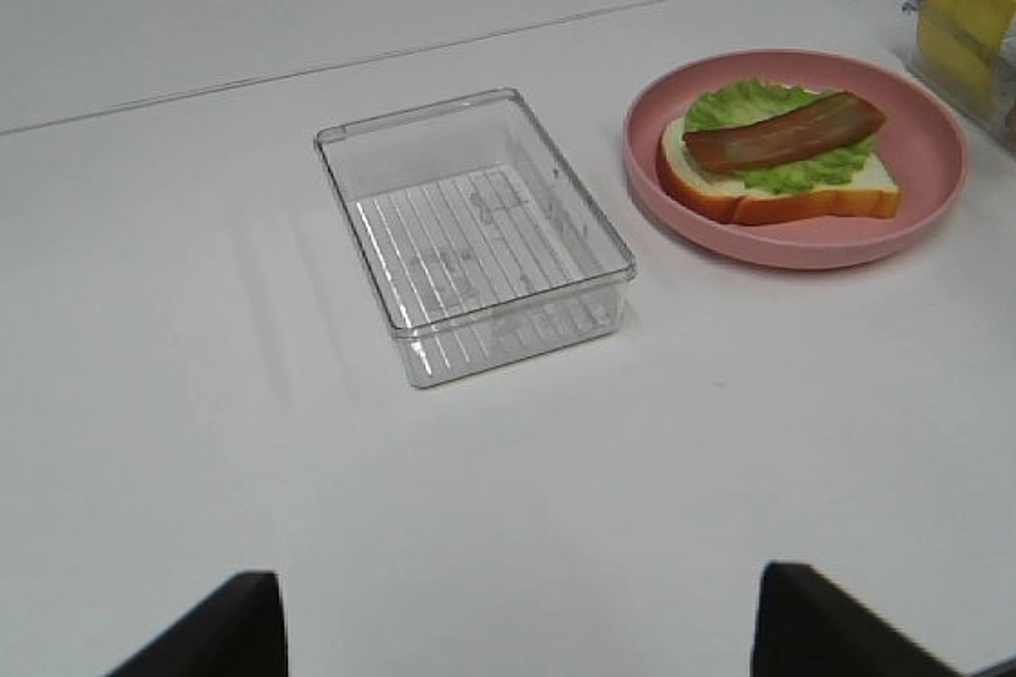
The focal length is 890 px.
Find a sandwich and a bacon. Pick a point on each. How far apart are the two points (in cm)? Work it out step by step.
Sandwich: at (759, 152), depth: about 54.8 cm
Bacon: at (839, 118), depth: about 56.4 cm
Gap across the image: about 6.0 cm
Depth gap = 56.4 - 54.8 = 1.6 cm
Total distance = sqrt(gap across the image^2 + depth gap^2) = sqrt(6.0^2 + 1.6^2) = 6.2 cm
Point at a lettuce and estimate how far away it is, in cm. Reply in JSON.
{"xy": [750, 100], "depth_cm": 59.8}
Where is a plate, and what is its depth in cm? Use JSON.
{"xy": [920, 140], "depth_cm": 57.9}
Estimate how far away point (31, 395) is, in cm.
47.8
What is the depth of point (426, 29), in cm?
72.5
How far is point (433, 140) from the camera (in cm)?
57.4
